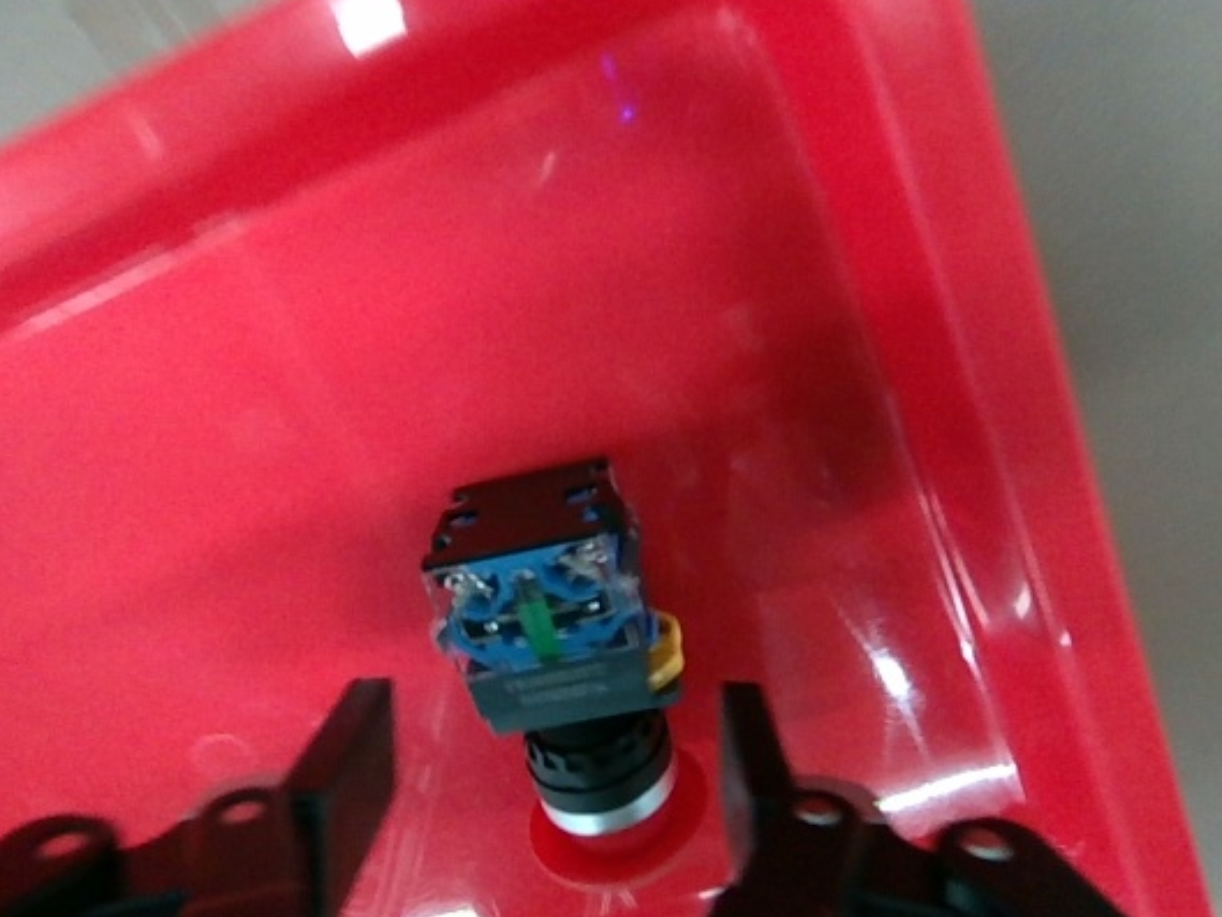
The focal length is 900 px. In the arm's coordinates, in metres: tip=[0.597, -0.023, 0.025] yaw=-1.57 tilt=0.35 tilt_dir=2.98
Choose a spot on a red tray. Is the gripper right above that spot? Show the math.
Red tray: pixel (621, 165)
Going straight down, the gripper lands at: (554, 724)
Gap right in the picture ~ 0.013 m
Gap up in the picture ~ 0.095 m
Picture right, in the arm's axes = (cos(yaw), sin(yaw)) = (cos(-1.57), sin(-1.57)) = (0.001, -1.000)
Picture up, in the arm's axes = (-sin(yaw), cos(yaw)) = (1.000, 0.001)
Move = gap right * picture right + gap up * picture up = 0.013 * (0.001, -1.000) + 0.095 * (1.000, 0.001) = (0.095, -0.013) m
Target = tip + move = (0.597, -0.023) + (0.095, -0.013) = (0.692, -0.036) m
Distance to move = sqrt(0.095**2 + (-0.013)**2) = 0.096 m
Lined up (within 0.02 m)? 0.096 >= 0.02, so no
